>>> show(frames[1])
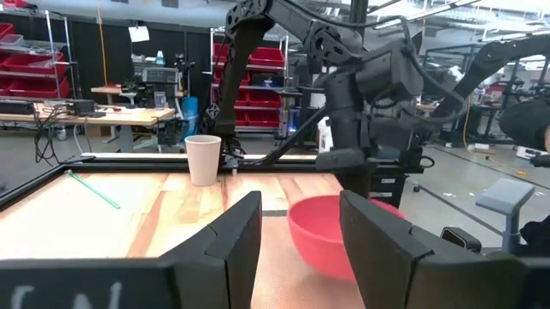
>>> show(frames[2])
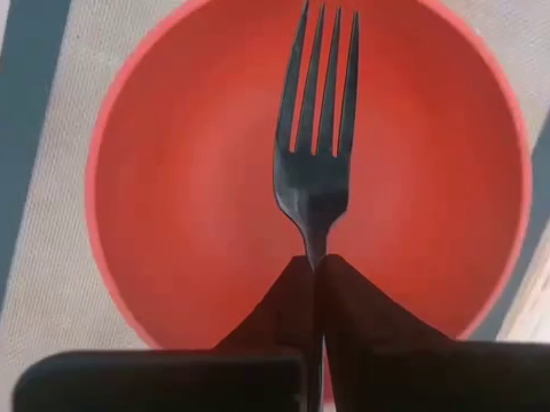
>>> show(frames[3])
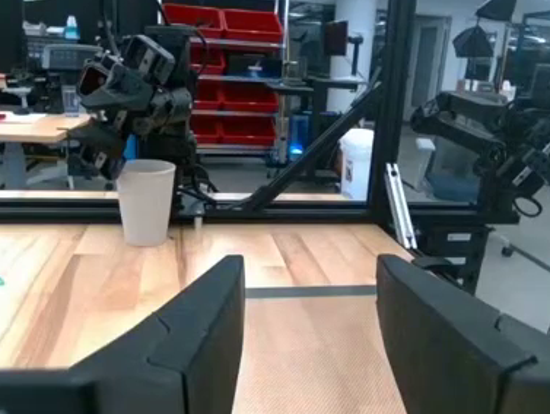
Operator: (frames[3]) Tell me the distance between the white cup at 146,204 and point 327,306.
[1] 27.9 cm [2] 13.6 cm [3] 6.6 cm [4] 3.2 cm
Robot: 1
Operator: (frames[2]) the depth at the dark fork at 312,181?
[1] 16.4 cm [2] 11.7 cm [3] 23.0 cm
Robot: 2
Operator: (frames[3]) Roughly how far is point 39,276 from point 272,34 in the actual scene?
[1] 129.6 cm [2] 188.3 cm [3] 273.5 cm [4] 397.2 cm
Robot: 4
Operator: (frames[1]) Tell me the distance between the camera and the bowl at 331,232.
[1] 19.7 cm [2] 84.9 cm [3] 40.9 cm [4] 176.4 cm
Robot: 3
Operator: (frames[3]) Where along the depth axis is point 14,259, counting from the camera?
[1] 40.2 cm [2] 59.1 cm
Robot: 2
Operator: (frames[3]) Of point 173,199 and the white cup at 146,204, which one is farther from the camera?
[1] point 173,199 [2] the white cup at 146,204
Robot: 1
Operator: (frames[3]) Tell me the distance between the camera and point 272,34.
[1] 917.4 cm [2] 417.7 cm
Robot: 2
